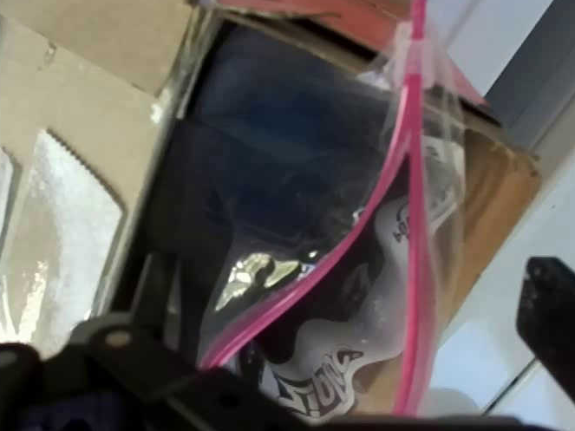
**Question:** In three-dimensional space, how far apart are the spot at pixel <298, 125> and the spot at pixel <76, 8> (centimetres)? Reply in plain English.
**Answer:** The distance of the spot at pixel <298, 125> from the spot at pixel <76, 8> is about 7.4 cm.

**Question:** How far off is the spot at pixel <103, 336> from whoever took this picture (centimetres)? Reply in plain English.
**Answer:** The spot at pixel <103, 336> has a depth from the camera of 11.3 cm.

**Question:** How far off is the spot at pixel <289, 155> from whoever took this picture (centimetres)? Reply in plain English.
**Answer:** Along the camera's viewing axis, the spot at pixel <289, 155> is 18.5 cm out.

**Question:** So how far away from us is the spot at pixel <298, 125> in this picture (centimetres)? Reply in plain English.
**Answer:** The depth of the spot at pixel <298, 125> is 18.2 cm.

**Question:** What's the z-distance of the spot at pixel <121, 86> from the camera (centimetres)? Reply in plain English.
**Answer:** In camera coordinates, the spot at pixel <121, 86> has a depth of 18.0 cm.

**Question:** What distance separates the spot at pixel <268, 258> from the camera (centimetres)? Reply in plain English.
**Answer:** In this image, the depth of the spot at pixel <268, 258> is roughly 19.7 cm.

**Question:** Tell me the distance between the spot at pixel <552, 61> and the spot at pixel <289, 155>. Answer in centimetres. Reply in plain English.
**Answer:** distance from the spot at pixel <552, 61> to the spot at pixel <289, 155> is roughly 31.2 cm

